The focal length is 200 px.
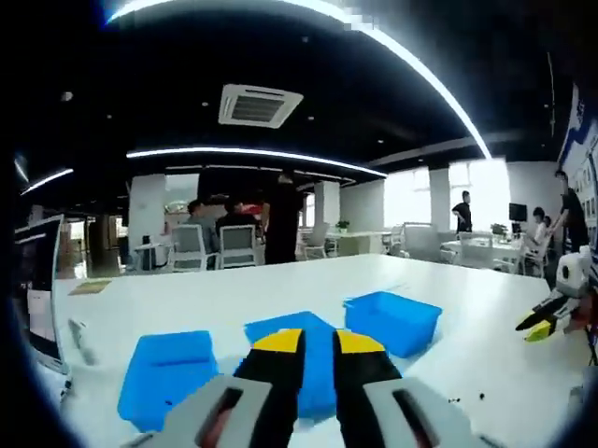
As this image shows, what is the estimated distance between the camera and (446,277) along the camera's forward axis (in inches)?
25.69

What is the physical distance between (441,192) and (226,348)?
5.24 metres

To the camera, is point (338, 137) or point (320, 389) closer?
point (320, 389)

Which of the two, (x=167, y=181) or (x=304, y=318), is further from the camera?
(x=167, y=181)

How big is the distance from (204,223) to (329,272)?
1.76 m

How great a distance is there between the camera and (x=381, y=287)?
0.61 m

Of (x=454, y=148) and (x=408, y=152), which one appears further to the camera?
(x=408, y=152)

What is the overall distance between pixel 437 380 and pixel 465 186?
496.8cm

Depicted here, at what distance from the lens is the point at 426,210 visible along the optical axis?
4.42 m

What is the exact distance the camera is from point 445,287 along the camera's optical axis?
1.804 feet

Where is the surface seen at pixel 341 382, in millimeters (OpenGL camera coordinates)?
(11, -54, -61)

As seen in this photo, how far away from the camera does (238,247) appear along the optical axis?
233.4 centimetres

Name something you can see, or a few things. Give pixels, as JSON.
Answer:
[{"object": "laptop", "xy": [37, 289]}]

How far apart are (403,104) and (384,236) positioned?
3063 millimetres

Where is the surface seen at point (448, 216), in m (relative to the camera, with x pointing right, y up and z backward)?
(3.288, 0.642, -3.939)

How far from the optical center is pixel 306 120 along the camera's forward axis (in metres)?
2.59

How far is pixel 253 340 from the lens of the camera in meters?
0.25

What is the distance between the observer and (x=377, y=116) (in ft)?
7.96
